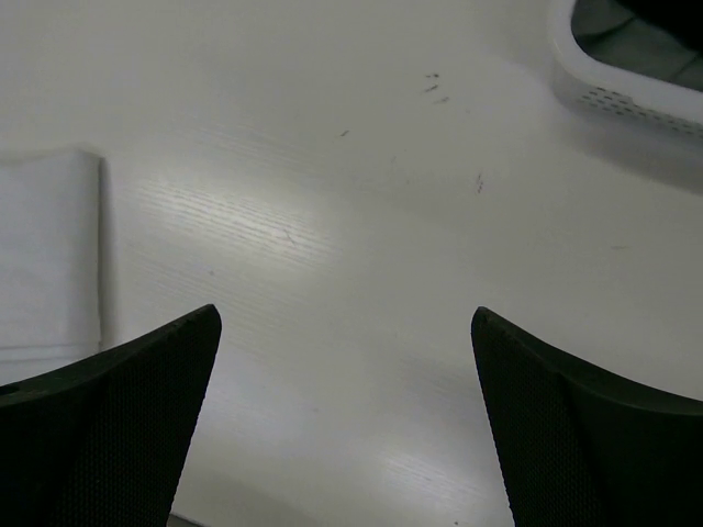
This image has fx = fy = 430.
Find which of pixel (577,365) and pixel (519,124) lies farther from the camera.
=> Pixel (519,124) is further away.
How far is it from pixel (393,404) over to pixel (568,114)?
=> They're about 27.3 centimetres apart.
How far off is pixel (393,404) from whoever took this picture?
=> About 34.3 centimetres.
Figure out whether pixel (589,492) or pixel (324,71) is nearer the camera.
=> Pretty sure it's pixel (589,492).
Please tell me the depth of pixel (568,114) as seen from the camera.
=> That's 34.7 centimetres.
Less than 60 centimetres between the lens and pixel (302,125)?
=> Yes.
